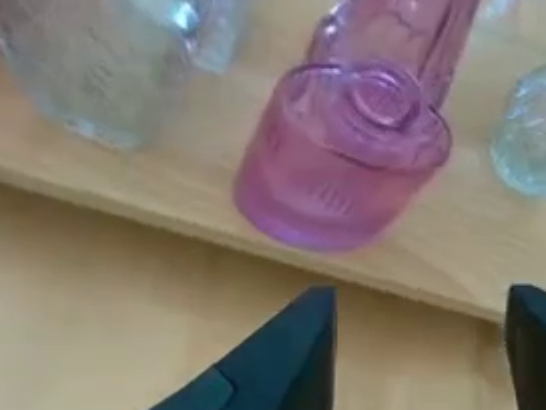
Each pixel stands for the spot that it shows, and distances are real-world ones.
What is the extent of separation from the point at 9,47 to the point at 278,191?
102mm

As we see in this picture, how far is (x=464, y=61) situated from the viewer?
363mm

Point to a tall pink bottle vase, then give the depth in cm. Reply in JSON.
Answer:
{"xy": [412, 11], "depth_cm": 25.5}

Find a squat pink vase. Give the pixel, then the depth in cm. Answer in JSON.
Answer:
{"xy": [338, 149], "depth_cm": 22.0}

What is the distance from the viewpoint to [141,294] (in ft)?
0.962

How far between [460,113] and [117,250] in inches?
7.39

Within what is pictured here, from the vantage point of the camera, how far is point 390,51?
0.861ft

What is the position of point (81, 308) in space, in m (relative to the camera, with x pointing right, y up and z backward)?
(-0.078, -0.043, -0.284)

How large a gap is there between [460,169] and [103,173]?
0.171 m

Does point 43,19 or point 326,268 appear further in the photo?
point 326,268

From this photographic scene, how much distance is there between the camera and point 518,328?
95mm

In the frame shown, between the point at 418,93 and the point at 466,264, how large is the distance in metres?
0.103

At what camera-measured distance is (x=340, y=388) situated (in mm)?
296

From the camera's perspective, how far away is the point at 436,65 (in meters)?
0.265

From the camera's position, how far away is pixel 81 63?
21.9cm

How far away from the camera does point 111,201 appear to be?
0.263 metres

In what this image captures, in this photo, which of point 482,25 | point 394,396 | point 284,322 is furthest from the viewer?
point 482,25

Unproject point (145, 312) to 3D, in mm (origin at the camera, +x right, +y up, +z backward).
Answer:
(-53, -46, -290)

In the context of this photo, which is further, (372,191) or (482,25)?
(482,25)
